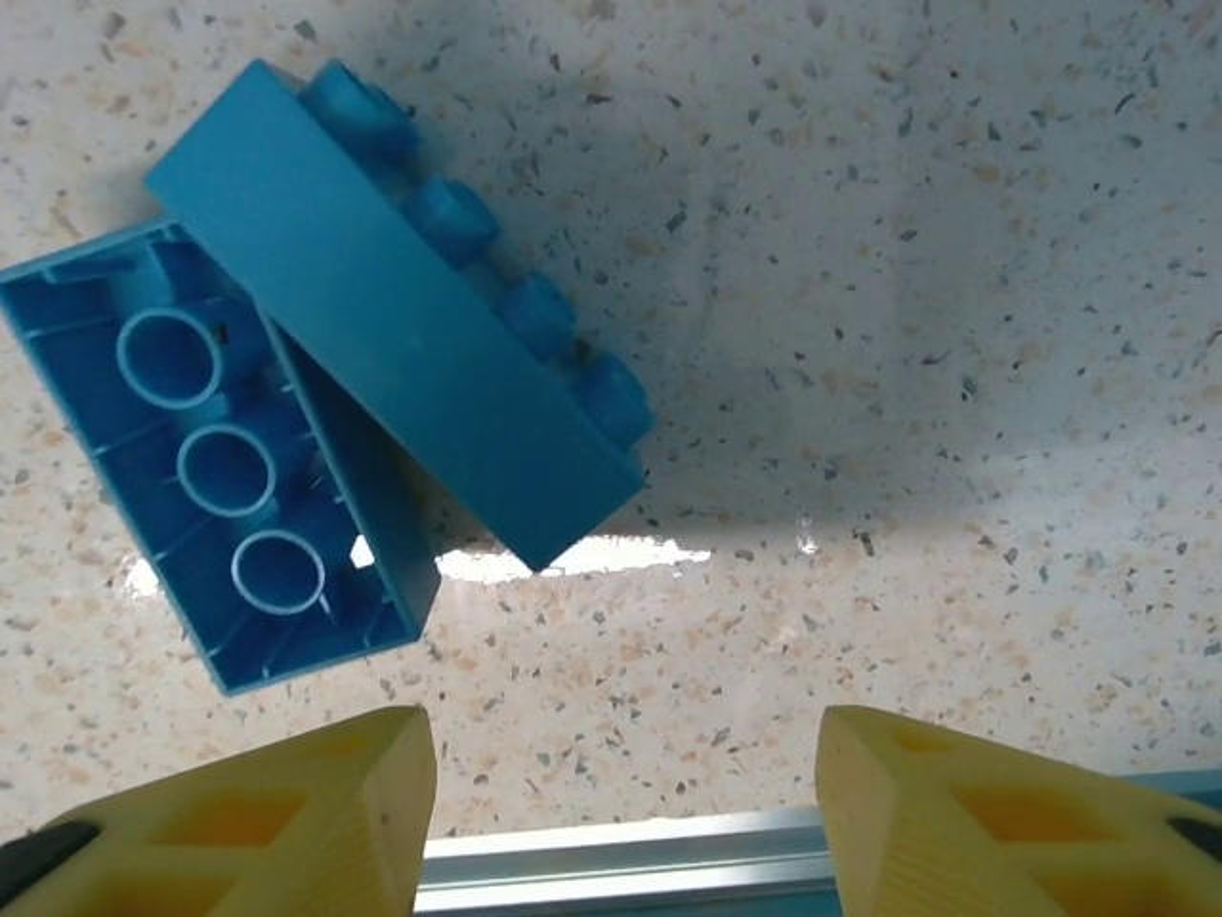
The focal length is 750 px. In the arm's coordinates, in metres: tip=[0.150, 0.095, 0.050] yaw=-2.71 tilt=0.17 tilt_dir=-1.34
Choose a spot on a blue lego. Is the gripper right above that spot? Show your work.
Blue lego: at (294, 182)
Spot straight below the gripper: (615, 594)
Error right in the image ≈ -0.035 m
Error up in the image ≈ 0.067 m
Image right, in the arm's axes = (cos(yaw), sin(yaw)) = (cos(-2.71), sin(-2.71)) = (-0.908, -0.418)
Image up, in the arm's axes = (-sin(yaw), cos(yaw)) = (0.418, -0.908)
Move = error right × image right + error up × image up = -0.035 × (-0.908, -0.418) + 0.067 × (0.418, -0.908) = (0.060, -0.046) m
Target = tip + move = (0.150, 0.095) + (0.060, -0.046) = (0.210, 0.049) m
Distance to move = √(0.060² + (-0.046)²) = 0.076 m
Lined up (within 0.02 m)? 0.076 ≥ 0.02, so no
